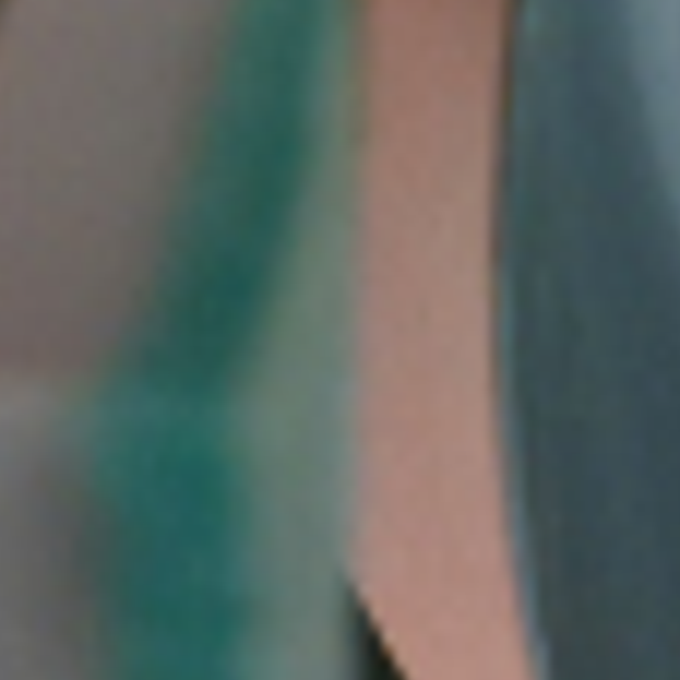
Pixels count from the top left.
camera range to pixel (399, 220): 0.149 m
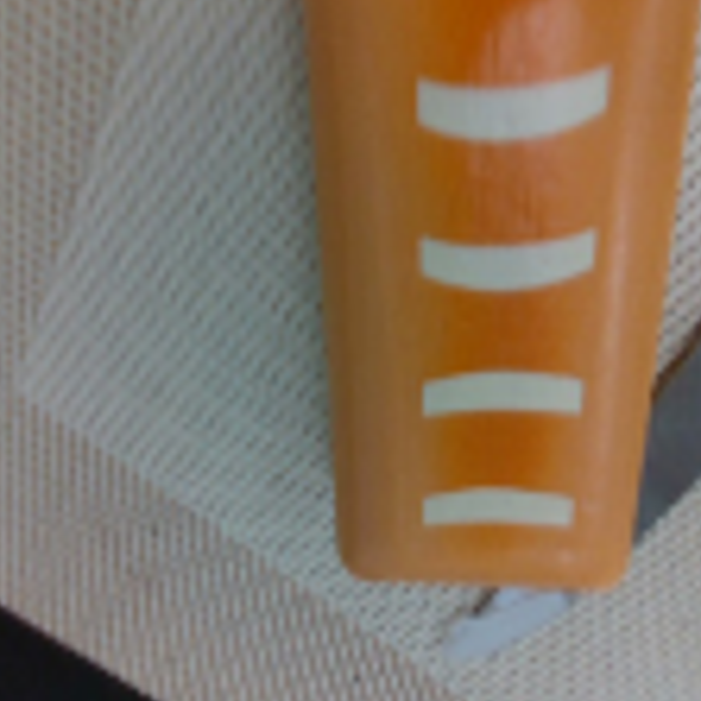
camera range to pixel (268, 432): 0.141 m
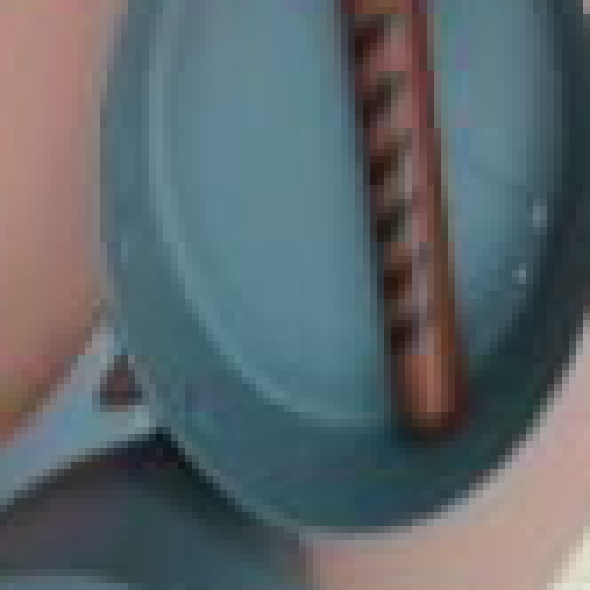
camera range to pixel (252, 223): 0.307 m
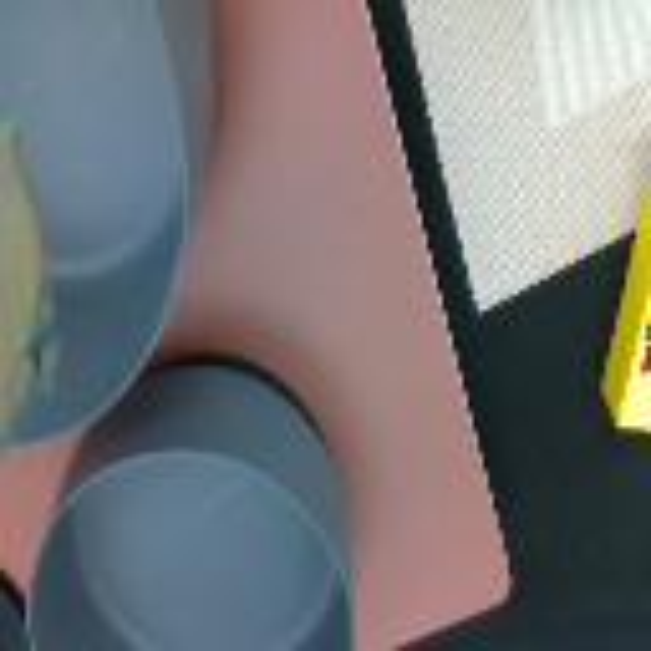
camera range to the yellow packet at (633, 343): 0.250 m
